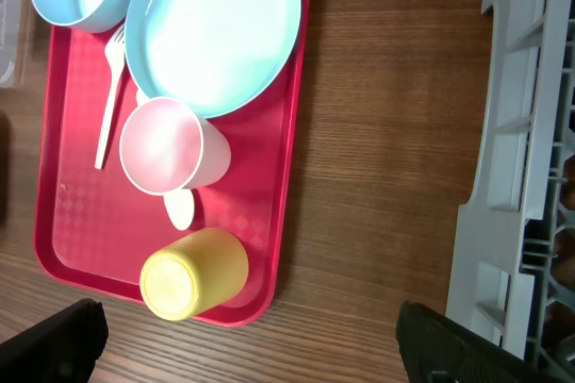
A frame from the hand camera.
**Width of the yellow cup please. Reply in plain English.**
Close to 6cm.

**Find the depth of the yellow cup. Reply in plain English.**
26cm.

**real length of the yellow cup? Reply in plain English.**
10cm or so.

